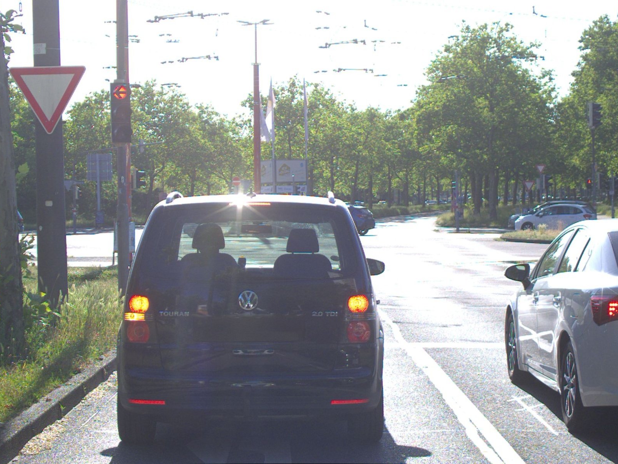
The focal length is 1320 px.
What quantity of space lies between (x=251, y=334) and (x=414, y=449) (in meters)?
1.37

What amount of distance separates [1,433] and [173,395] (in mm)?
1183

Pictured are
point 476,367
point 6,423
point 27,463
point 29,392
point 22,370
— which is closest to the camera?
point 27,463

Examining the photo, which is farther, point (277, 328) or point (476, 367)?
point (476, 367)

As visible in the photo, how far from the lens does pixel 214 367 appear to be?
797 cm

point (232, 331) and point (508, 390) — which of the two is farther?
point (508, 390)

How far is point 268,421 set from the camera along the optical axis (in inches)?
324

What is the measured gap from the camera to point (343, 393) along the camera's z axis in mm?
7965

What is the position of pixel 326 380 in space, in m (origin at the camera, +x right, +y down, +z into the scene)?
(0.10, 0.88, 7.93)

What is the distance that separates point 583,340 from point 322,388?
76.6 inches

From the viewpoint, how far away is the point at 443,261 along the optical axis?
131 feet

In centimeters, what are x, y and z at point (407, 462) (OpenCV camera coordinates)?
(60, 140, 810)

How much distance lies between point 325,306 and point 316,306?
0.18ft

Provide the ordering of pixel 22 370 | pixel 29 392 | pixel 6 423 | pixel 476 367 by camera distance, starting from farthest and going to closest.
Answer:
pixel 476 367 → pixel 22 370 → pixel 29 392 → pixel 6 423

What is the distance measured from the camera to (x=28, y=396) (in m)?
9.77

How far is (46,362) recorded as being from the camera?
1203 cm

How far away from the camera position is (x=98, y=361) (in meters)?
11.9

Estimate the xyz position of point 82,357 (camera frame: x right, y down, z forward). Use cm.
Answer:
(-209, 115, 1217)

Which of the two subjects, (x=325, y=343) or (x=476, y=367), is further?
(x=476, y=367)

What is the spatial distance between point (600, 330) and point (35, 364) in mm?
5551

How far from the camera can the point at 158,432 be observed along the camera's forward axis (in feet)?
27.8

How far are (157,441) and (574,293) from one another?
3056 millimetres

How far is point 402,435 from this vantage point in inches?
359
